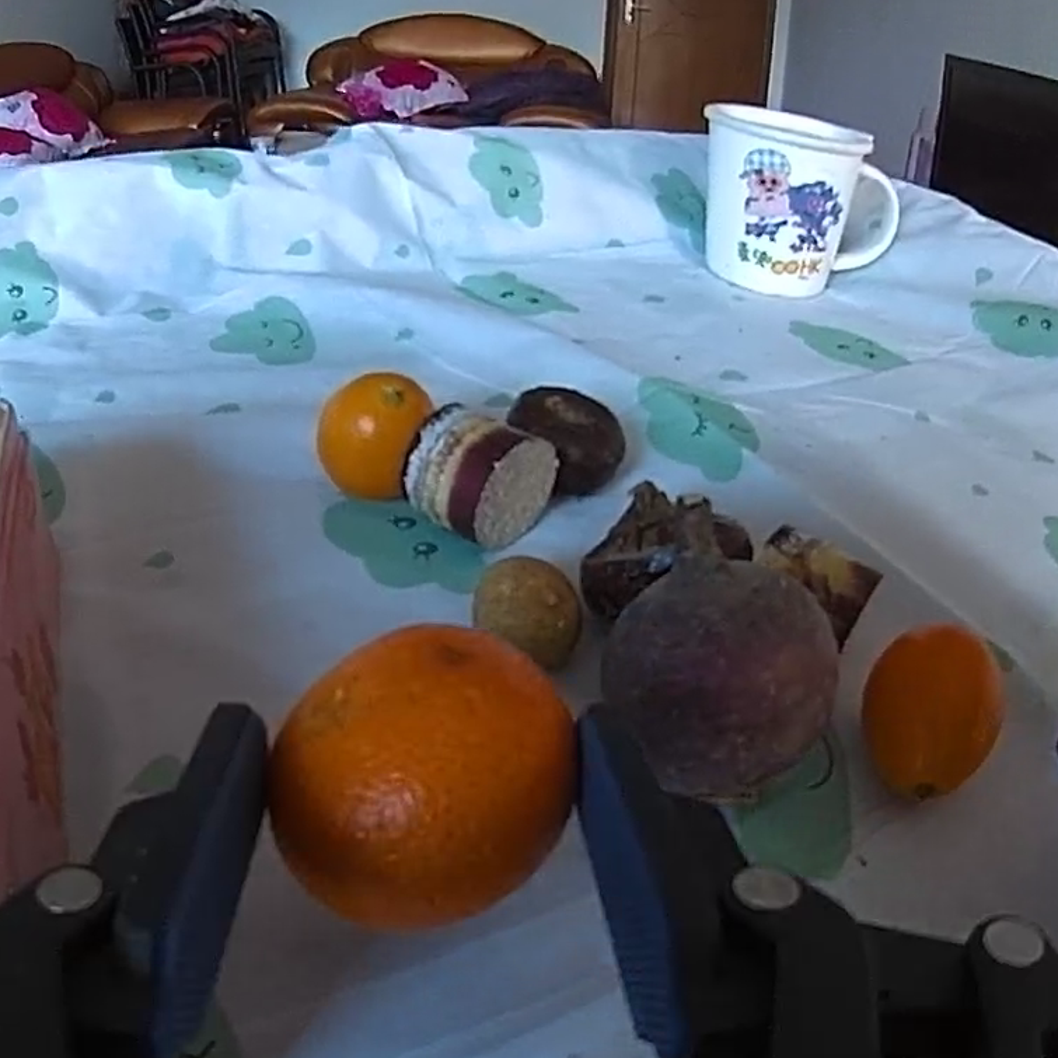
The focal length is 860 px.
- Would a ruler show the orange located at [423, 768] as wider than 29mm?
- Yes.
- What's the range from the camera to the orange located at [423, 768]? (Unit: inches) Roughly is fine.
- 4in.
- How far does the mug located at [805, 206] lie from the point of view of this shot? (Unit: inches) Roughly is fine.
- 16in.
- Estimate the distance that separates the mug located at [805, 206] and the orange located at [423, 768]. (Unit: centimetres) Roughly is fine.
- 42cm.
